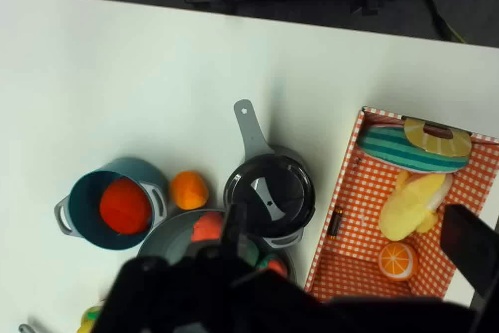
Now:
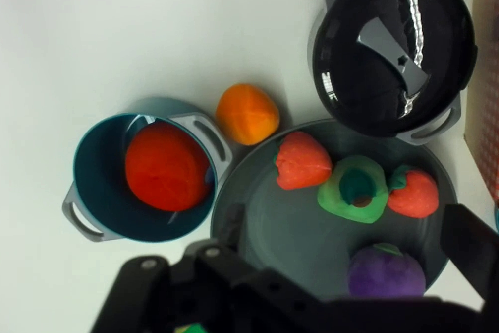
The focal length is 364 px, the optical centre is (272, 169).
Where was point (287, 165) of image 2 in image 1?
[200, 230]
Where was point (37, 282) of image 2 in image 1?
[6, 243]
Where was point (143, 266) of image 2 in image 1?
on the gripper
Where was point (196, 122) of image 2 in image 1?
[153, 190]
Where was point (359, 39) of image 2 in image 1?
[251, 184]
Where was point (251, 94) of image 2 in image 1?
[194, 181]
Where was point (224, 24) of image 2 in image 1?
[195, 135]
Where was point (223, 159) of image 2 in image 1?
[160, 215]
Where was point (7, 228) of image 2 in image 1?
[5, 200]
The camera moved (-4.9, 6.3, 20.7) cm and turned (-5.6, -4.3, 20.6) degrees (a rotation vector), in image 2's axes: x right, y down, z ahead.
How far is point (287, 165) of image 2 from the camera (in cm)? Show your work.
In image 1: (200, 230)
Lens distortion: small
With the camera's turn undone = (200, 230) rotated by (5.6, 4.3, -20.6) degrees = (247, 210)
Disparity in y = 210 - 165 = 45 px
Pixels from centre = 210 - 169 = 41 px
Depth = (focal length * move down - pixels from centre * move ahead) / disparity = (364 * 6.3 - 41 * 20.7) / 45 = (2293.2 - 848.7) / 45 = 1444.5 / 45 = 32.1 cm
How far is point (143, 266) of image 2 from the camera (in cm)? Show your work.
In image 1: it moves with the camera, so can't triangulate
Depth ≈ 10.6 cm
